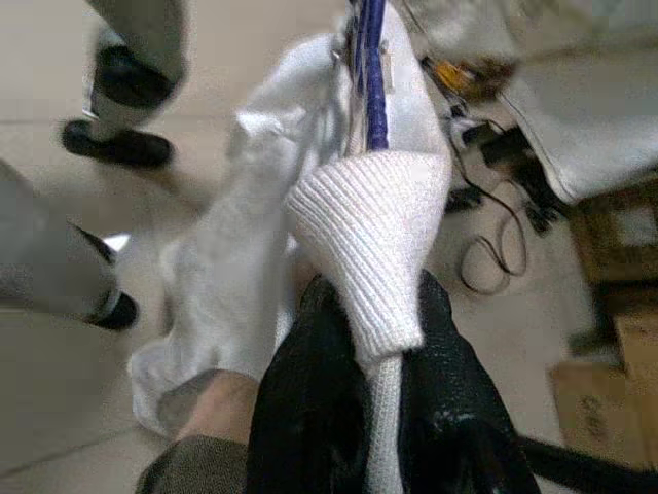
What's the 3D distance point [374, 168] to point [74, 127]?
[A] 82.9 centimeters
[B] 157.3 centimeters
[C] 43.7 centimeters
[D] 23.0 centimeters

[A] 82.9 centimeters

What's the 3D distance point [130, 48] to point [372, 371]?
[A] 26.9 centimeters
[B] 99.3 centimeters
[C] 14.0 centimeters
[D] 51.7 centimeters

[D] 51.7 centimeters

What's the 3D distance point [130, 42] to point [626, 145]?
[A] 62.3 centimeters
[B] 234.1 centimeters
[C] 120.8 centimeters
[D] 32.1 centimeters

[A] 62.3 centimeters

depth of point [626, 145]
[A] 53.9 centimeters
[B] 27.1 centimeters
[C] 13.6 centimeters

[A] 53.9 centimeters

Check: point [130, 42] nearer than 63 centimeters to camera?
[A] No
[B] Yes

[B] Yes

